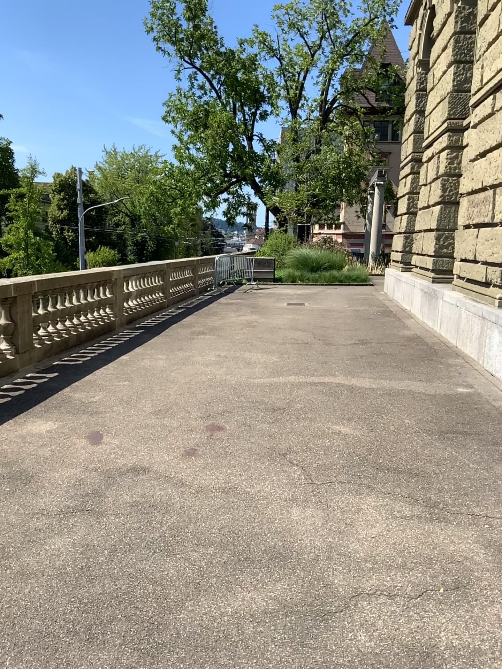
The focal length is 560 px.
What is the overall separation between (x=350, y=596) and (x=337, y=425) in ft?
7.33

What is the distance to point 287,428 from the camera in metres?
4.60

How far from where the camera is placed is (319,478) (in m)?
3.60

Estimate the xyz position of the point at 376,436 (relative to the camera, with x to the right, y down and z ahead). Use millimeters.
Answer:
(989, 854, 4348)

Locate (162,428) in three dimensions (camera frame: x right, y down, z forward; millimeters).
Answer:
(-733, 847, 4645)

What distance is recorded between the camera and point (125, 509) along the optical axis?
10.6 feet

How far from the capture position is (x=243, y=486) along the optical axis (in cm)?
350

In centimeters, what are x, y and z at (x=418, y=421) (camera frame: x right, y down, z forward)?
(142, 79, 469)

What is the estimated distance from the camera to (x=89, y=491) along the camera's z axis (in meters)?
3.51

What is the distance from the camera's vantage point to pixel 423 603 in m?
2.37

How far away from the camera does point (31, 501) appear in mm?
3350

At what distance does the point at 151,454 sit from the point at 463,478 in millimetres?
2102

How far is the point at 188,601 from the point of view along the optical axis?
2391 mm

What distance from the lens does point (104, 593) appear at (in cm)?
246

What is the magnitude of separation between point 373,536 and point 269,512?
0.60 metres

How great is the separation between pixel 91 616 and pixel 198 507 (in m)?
1.02

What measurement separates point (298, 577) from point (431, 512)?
99cm
